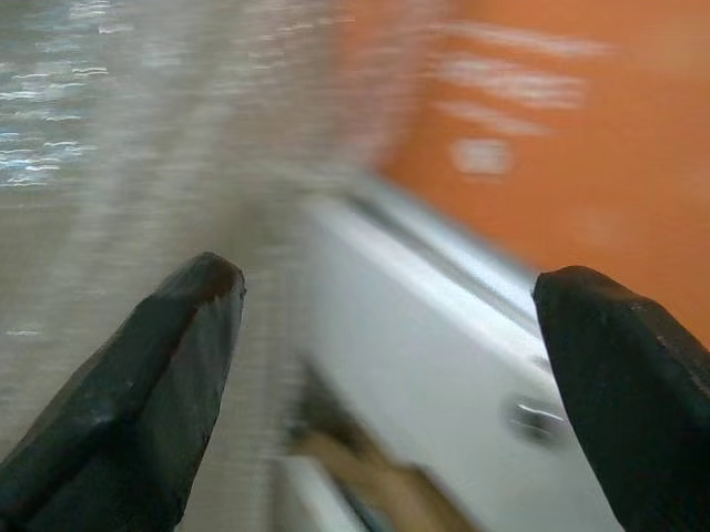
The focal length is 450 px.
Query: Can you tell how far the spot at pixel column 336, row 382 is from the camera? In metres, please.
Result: 0.322 metres
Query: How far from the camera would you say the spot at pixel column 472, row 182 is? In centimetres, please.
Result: 21.2 centimetres
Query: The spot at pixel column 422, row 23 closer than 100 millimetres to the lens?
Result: nope
